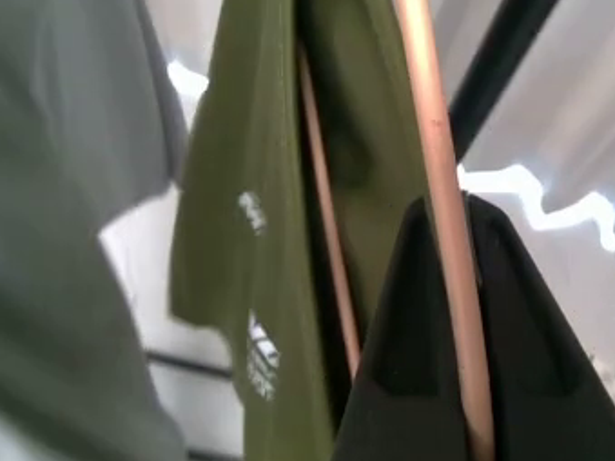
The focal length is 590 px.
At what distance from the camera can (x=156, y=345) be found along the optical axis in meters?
1.138

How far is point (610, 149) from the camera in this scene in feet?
4.059

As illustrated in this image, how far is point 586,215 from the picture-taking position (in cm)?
143.6

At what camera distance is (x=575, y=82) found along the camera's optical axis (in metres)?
1.119

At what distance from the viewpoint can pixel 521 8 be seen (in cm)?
26.7

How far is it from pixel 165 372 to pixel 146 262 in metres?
0.222

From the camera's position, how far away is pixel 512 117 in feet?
4.111

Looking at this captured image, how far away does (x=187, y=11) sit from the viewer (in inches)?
46.79

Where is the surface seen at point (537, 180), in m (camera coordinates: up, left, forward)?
(0.127, -0.581, 1.409)

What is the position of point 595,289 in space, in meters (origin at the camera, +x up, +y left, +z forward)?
(-0.146, -0.709, 1.351)

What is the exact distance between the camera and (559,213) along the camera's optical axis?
4.699 ft

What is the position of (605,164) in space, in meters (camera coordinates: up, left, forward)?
(0.156, -0.697, 1.283)

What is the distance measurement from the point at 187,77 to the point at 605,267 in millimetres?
1103

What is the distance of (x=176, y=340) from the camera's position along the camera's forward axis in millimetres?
1143
